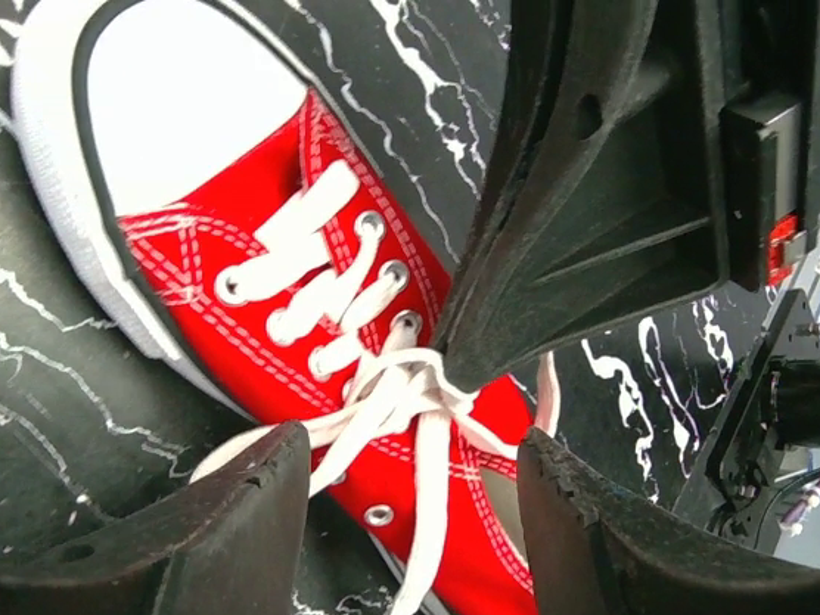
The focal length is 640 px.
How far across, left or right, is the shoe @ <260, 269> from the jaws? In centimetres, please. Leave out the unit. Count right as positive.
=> -3.8
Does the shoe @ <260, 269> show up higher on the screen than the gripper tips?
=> yes
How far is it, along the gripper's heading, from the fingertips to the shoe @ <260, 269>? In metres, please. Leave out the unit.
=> 0.037
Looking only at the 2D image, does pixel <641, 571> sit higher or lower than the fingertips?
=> lower
